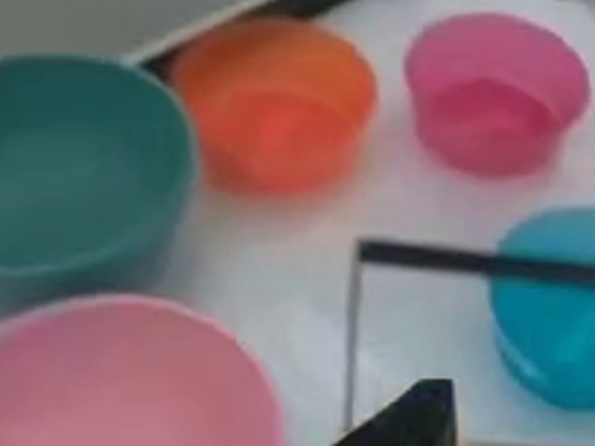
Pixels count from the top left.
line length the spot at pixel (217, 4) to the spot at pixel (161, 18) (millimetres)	130
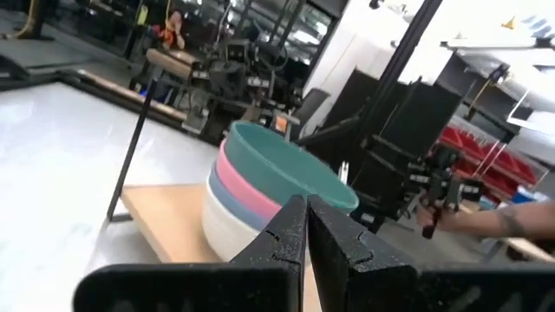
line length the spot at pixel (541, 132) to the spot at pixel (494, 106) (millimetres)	698
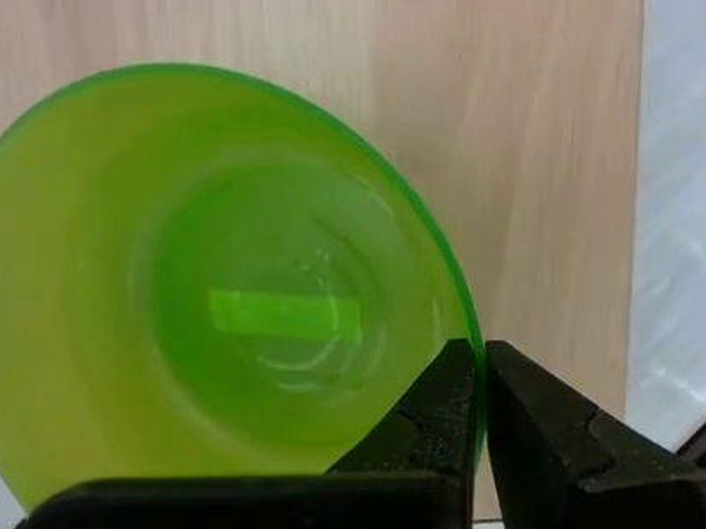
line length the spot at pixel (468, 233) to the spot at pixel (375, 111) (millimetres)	44
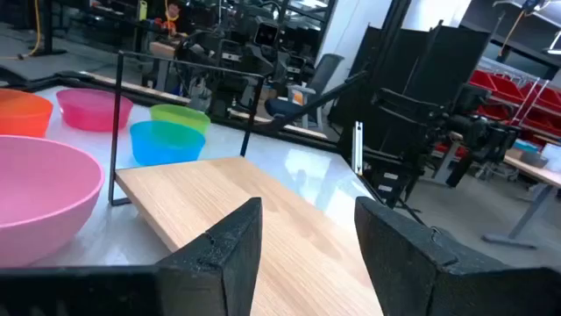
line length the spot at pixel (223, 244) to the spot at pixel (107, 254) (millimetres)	276
